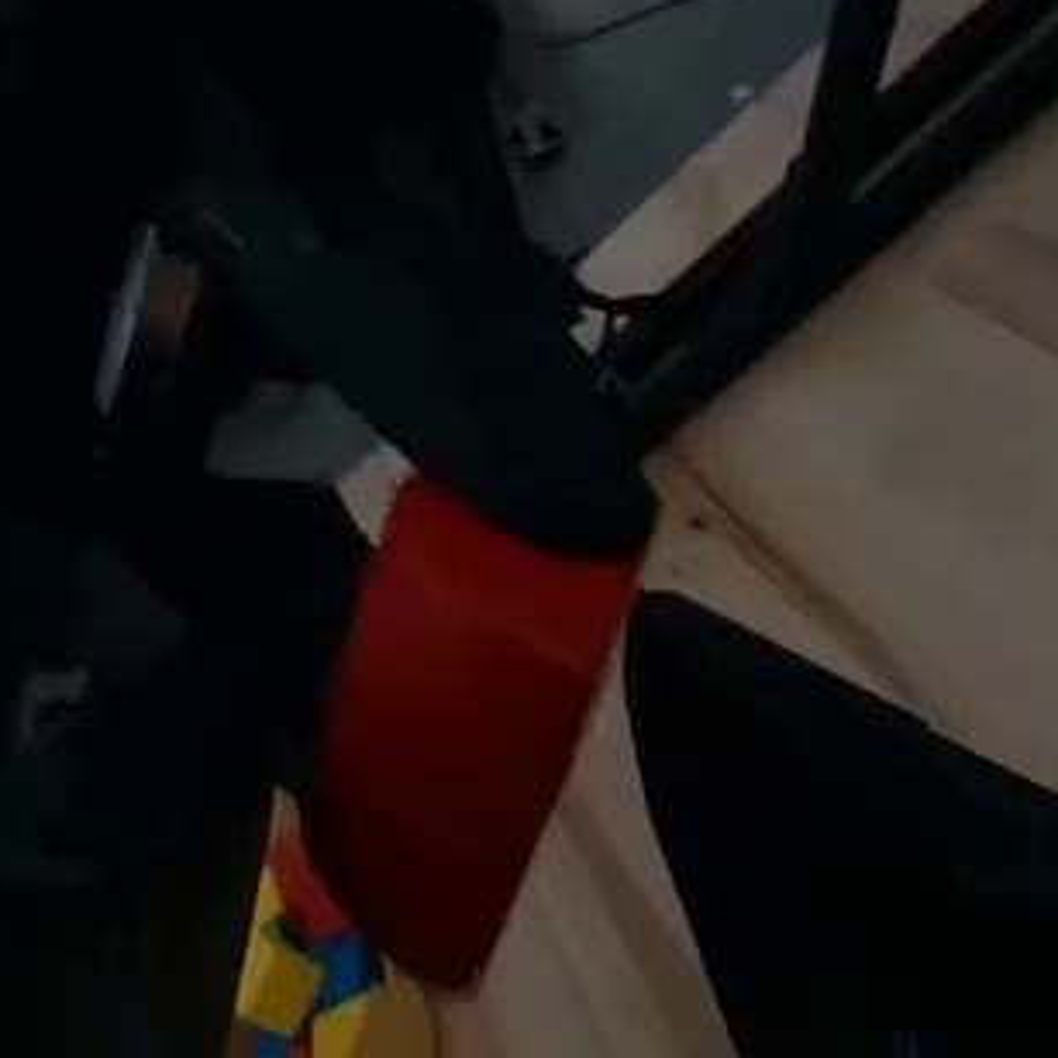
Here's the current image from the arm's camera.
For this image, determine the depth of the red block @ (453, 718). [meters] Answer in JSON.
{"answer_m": 0.079}
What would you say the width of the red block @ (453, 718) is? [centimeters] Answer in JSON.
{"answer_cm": 1.8}
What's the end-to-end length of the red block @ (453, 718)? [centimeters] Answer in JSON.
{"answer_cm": 3.1}
